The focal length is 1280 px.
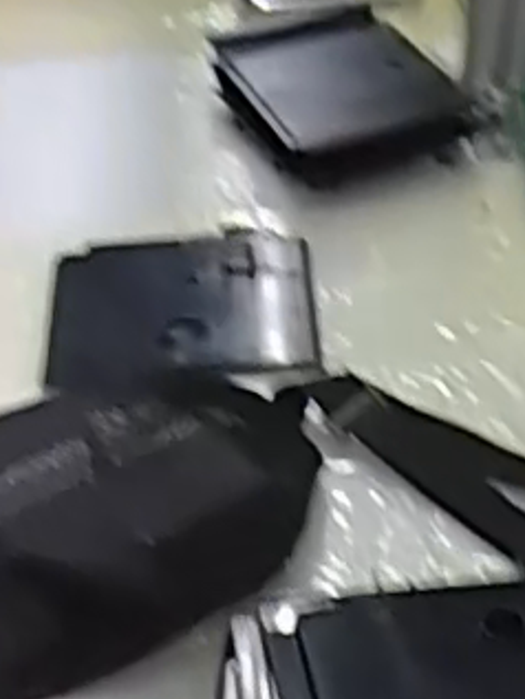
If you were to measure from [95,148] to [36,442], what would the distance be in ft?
1.84

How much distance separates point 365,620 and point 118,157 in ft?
2.13

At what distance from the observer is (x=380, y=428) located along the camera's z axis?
0.67m

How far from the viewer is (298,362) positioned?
0.72 meters

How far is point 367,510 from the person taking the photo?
0.63 metres

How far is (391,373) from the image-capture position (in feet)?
2.29

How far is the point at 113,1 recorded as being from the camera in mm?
1208

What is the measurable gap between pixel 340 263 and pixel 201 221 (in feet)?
0.31

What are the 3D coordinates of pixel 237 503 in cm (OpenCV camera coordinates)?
(-1.1, 7.0, 57.2)

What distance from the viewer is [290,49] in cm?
94.7

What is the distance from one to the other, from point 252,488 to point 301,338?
18.2 cm

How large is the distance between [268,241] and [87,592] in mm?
345

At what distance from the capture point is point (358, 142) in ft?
2.81

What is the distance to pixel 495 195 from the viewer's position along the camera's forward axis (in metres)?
0.86

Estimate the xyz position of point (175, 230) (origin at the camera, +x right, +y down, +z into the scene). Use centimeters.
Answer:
(-5.6, -7.5, 83.8)

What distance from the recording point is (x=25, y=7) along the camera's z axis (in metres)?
1.25

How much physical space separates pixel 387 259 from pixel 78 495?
0.32m

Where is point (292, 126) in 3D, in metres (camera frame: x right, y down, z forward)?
(0.021, -0.152, 0.917)
